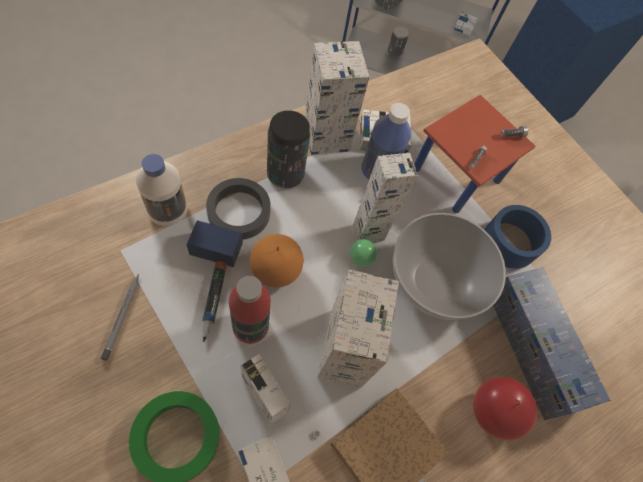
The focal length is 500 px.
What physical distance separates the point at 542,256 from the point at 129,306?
67.0 centimetres

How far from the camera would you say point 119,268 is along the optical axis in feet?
2.485

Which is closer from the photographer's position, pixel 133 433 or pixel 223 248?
pixel 133 433

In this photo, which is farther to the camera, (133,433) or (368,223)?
(368,223)

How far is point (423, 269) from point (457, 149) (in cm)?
19.9

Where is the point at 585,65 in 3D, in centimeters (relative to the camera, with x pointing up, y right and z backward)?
(63.7, 95.8, -182.0)

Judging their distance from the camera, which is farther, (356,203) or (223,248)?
(356,203)

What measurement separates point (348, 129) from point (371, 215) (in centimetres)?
18.6

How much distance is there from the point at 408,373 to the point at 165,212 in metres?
0.435

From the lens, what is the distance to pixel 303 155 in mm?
780

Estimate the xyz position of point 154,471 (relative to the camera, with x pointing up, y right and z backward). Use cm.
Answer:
(-28.6, -20.7, -62.1)

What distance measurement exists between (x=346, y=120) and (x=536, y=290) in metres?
0.394

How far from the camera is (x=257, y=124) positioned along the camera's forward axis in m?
0.907

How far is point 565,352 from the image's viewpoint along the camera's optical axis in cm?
70.1

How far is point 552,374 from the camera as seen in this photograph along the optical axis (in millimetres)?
688

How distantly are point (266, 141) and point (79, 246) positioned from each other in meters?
0.352

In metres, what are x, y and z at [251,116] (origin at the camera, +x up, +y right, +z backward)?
(0.515, -0.288, -2.081)

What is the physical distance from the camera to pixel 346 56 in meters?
0.752

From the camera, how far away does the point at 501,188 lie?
0.906 m

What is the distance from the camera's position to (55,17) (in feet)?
7.214

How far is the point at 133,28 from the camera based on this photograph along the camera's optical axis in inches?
87.46

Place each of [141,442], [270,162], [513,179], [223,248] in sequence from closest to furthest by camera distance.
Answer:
[141,442], [223,248], [270,162], [513,179]

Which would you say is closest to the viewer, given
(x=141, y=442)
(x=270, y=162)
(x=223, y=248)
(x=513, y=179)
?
(x=141, y=442)
